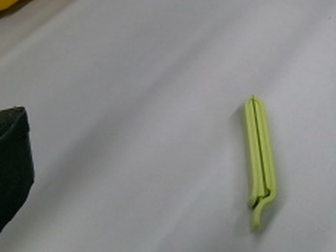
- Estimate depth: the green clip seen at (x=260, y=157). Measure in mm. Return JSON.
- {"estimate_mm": 156}
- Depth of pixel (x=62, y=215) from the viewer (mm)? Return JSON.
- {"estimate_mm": 158}
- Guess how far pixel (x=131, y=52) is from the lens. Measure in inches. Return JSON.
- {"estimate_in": 8.1}
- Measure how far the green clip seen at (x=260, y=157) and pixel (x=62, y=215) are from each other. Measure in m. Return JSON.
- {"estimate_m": 0.102}
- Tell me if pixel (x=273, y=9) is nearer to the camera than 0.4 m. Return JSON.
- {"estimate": true}
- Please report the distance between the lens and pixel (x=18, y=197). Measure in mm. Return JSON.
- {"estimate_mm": 81}
